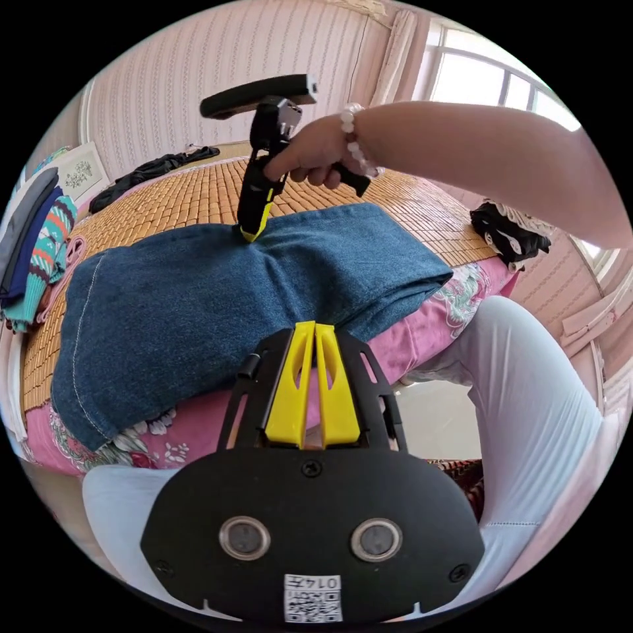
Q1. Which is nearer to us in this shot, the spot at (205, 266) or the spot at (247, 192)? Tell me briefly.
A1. The spot at (247, 192), it seems.

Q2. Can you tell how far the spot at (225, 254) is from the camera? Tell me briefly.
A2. Maybe 0.200 m.

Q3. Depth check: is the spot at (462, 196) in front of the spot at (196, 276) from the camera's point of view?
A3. no

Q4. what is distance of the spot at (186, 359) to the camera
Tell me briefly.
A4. Maybe 0.126 m.

